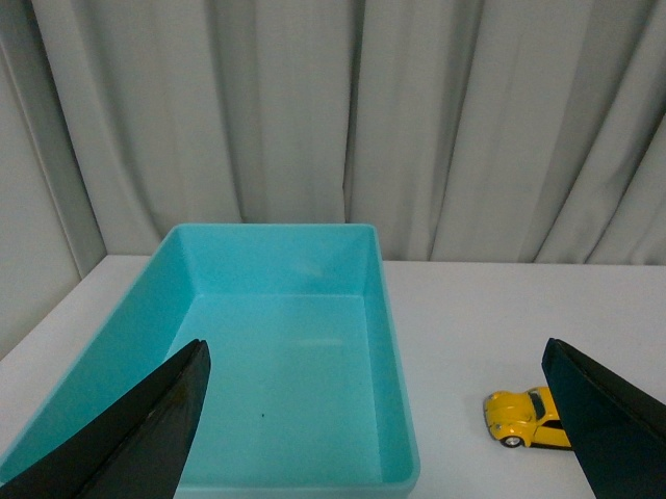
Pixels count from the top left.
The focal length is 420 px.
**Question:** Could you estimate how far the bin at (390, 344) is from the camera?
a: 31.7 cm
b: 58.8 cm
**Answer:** a

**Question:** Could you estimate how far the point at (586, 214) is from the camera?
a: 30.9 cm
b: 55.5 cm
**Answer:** b

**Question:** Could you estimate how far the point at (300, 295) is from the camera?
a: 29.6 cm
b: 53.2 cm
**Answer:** b

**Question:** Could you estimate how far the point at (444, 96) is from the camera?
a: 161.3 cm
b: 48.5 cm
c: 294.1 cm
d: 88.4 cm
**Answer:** b

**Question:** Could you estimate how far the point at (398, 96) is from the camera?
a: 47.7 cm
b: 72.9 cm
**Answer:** a

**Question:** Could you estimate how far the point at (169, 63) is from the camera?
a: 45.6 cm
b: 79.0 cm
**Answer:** a

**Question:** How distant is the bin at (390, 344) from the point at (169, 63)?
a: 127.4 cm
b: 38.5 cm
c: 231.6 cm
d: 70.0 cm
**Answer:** b

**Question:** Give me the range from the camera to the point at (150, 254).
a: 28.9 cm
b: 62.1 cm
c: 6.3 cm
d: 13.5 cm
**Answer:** b

